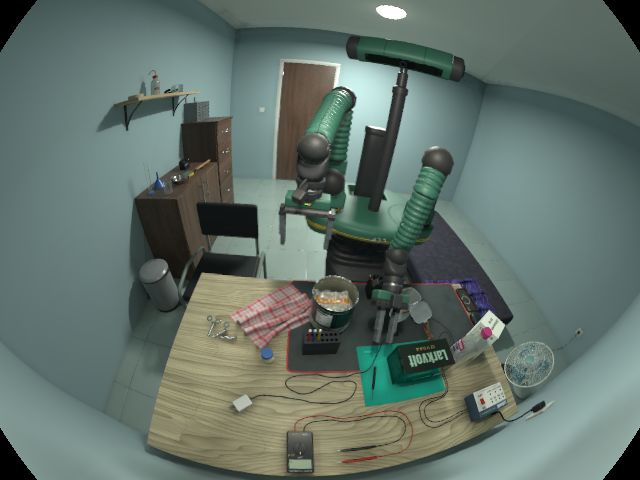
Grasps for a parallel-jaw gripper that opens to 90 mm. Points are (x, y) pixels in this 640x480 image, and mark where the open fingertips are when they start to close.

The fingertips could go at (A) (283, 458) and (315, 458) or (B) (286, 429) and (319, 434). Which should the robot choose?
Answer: A

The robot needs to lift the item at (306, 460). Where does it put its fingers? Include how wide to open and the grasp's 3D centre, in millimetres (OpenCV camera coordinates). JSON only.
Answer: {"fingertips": [[282, 451], [316, 452]], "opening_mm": 89, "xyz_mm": [-53, 552, 394]}

